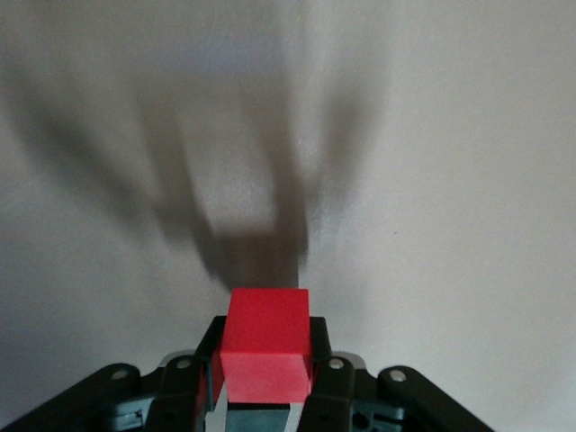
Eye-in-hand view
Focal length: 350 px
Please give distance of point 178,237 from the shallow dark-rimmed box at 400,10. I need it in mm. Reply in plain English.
This image doesn't seem to have a shallow dark-rimmed box in it.
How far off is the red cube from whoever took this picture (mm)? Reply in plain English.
The red cube lies at roughly 133 mm from the camera.
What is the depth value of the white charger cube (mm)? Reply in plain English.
I can't answer that: there isn't a white charger cube in the photo.
